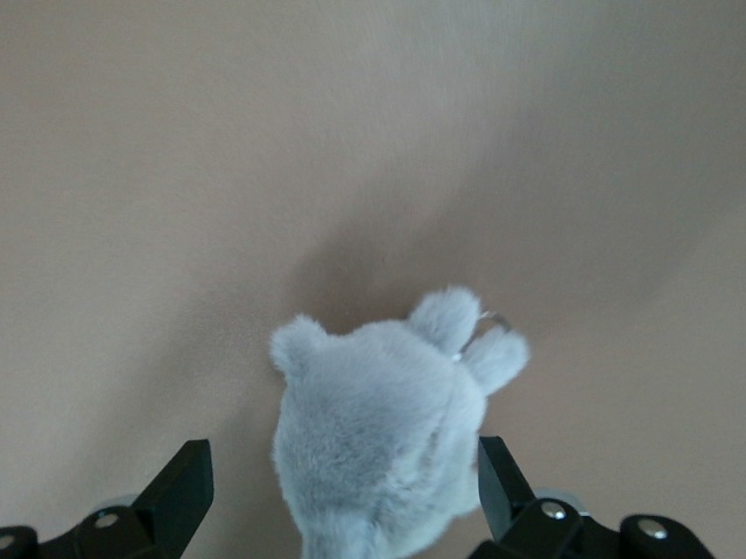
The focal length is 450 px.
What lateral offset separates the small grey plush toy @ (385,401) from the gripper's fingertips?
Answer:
1.4 centimeters to the right.
